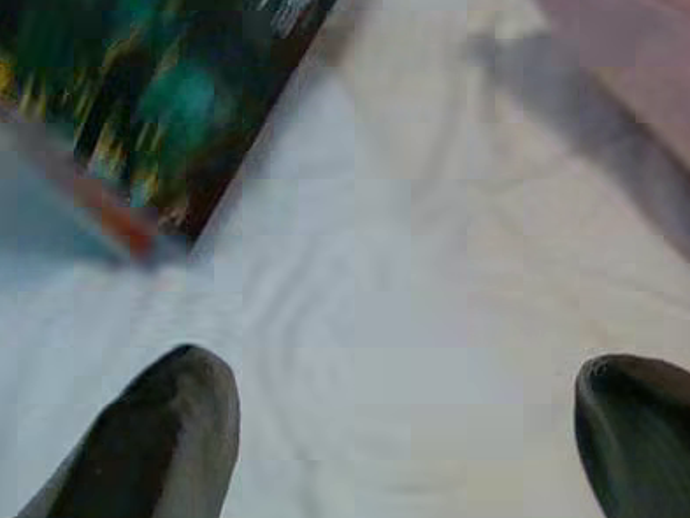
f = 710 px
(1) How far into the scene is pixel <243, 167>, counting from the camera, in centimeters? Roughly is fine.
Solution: 31 cm
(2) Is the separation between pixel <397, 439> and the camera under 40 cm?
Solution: yep
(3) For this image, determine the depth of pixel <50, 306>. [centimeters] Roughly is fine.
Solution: 27 cm
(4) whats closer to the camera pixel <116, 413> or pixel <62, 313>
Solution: pixel <116, 413>
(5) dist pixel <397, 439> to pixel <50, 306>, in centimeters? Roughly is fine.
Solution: 14 cm
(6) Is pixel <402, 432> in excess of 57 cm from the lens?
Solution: nope
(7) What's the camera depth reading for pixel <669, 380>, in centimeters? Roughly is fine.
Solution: 9 cm
